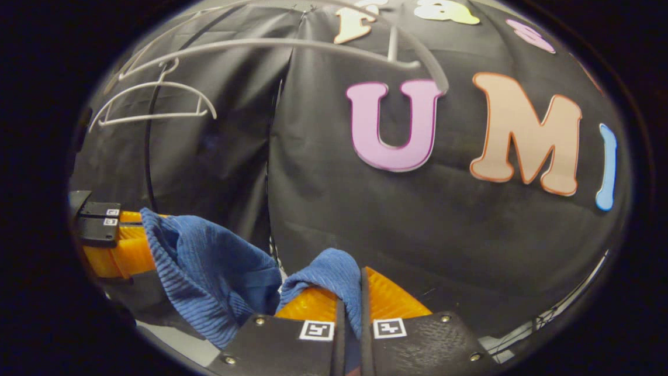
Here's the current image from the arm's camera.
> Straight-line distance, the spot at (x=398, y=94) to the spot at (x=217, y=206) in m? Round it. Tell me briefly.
Just about 0.71 meters.
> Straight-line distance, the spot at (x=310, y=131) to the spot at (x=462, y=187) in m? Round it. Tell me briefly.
Just about 0.51 meters.
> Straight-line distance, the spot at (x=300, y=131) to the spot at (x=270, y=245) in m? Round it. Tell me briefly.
Just about 0.56 meters.
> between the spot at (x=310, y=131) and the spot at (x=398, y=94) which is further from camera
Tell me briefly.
The spot at (x=310, y=131), I'd say.
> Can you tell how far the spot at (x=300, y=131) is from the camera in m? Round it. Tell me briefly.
It's about 0.64 meters away.
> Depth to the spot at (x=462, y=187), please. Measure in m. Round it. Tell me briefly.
Estimated at 0.37 meters.
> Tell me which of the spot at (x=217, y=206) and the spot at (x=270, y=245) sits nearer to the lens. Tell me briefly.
The spot at (x=217, y=206) is closest.
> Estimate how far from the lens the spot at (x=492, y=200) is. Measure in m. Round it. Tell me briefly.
About 0.32 meters from the camera.
